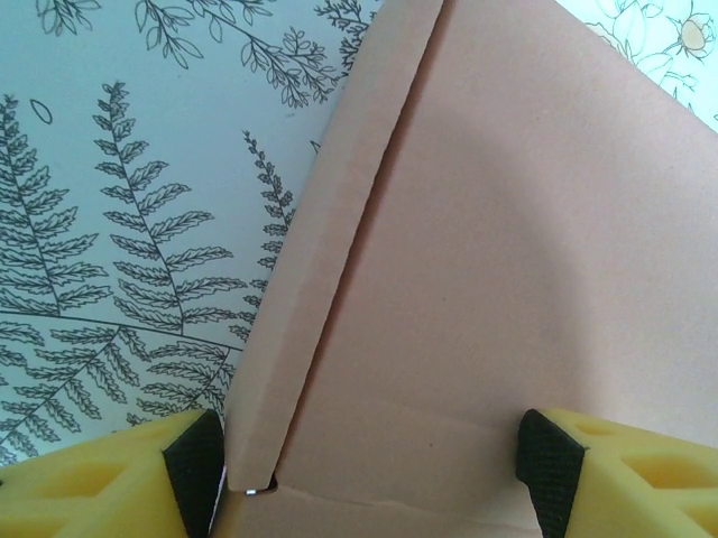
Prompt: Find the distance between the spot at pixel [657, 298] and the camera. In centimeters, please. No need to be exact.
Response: 10 cm

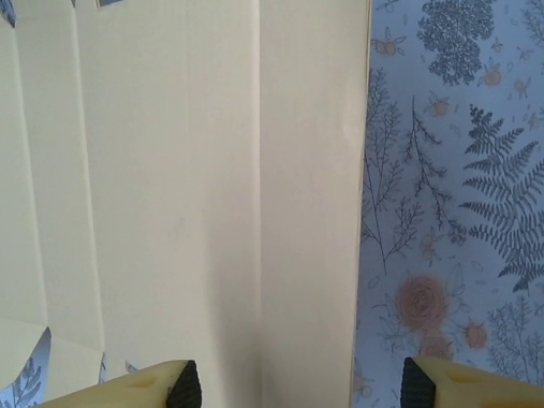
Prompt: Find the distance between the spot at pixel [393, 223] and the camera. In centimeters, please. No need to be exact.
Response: 31 cm

